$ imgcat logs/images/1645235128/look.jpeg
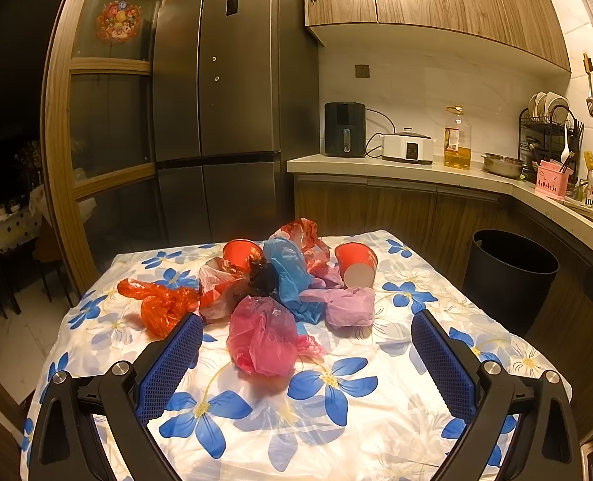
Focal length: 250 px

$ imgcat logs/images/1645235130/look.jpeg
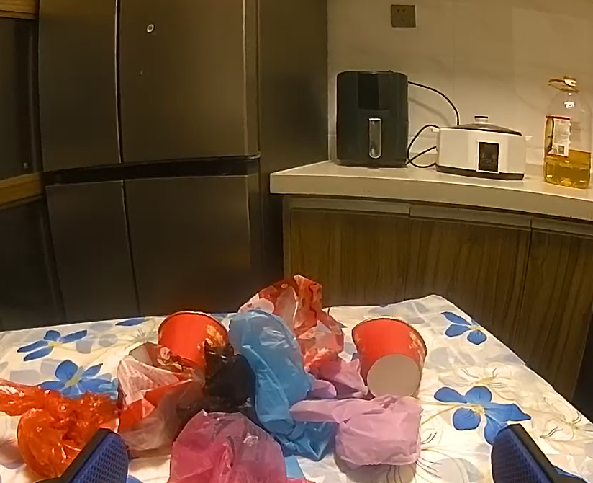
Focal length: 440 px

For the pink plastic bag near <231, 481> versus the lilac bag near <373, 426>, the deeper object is the lilac bag.
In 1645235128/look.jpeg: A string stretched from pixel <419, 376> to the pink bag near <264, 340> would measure 19.1cm.
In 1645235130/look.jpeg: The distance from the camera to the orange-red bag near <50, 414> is 29.3cm.
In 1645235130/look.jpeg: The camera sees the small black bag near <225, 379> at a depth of 32.4cm.
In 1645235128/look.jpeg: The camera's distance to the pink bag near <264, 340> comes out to 23.0cm.
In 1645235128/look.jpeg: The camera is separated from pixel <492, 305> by 36.9cm.
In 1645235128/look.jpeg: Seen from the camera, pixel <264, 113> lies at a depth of 88.0cm.
